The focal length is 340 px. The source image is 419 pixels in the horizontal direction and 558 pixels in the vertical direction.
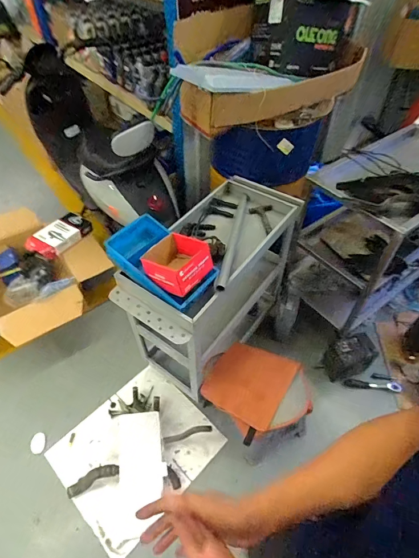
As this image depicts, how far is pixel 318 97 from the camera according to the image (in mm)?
1466

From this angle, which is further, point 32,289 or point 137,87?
point 137,87

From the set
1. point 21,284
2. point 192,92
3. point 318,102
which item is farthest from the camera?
point 21,284

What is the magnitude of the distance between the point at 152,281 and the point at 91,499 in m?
0.937

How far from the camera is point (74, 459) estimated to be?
4.714 feet

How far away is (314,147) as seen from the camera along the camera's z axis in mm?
1754

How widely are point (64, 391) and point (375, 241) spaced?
1744mm

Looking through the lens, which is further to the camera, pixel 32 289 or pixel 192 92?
pixel 32 289

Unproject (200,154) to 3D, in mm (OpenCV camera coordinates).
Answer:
(-48, -698, 1894)

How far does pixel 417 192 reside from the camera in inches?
52.99

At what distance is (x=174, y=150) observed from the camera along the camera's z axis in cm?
193.8

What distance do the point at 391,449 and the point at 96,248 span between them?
1868 mm

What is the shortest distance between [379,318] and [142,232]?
4.522ft

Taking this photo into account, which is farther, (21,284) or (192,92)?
(21,284)

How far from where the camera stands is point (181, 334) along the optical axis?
106.4cm

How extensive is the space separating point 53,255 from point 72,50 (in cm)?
141.0

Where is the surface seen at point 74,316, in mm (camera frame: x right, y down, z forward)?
(-689, 193, 1723)

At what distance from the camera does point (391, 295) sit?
1.885m

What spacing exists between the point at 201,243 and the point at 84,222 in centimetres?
116.3

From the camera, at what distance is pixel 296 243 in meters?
1.675

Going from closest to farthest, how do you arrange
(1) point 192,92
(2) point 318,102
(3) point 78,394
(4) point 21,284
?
1. (1) point 192,92
2. (2) point 318,102
3. (3) point 78,394
4. (4) point 21,284

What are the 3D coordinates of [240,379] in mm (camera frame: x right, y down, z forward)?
(125, 412, 1377)

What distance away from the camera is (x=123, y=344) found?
1.824 m
